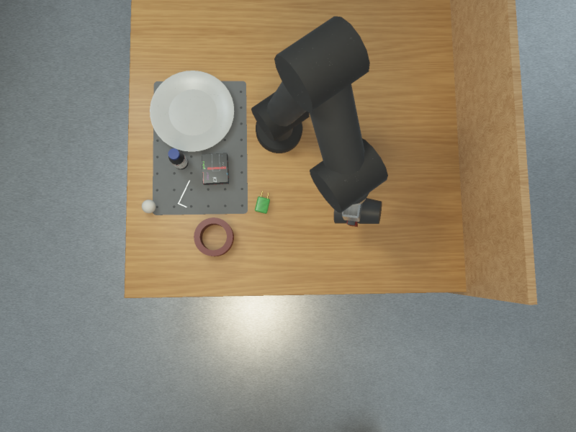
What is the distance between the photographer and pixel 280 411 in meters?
1.987

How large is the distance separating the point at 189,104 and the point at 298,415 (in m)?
1.387

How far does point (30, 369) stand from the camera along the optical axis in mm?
1962

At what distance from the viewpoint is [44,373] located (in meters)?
1.963

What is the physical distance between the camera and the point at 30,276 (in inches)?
78.91

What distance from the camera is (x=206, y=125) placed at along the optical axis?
54.44 inches

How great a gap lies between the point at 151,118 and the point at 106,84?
0.917 m

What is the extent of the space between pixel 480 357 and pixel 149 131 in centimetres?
169.2

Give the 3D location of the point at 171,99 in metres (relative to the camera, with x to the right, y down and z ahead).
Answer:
(-0.351, -0.354, 1.386)

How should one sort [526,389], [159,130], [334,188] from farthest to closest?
[526,389], [159,130], [334,188]

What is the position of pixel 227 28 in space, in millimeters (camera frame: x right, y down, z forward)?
(-187, -582, 1424)

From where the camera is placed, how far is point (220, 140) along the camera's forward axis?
4.479 ft

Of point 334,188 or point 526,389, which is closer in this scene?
point 334,188

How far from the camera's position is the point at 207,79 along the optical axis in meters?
1.387

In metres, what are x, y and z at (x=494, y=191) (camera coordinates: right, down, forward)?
(0.536, -0.065, 1.192)

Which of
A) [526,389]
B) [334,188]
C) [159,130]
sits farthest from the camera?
[526,389]

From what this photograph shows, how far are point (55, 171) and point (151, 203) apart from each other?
3.270 ft

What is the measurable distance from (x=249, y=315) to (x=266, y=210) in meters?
0.822

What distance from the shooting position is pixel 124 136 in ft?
6.853

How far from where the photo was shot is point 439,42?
4.753 ft

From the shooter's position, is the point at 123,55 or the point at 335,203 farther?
the point at 123,55

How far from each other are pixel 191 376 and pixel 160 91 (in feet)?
4.048
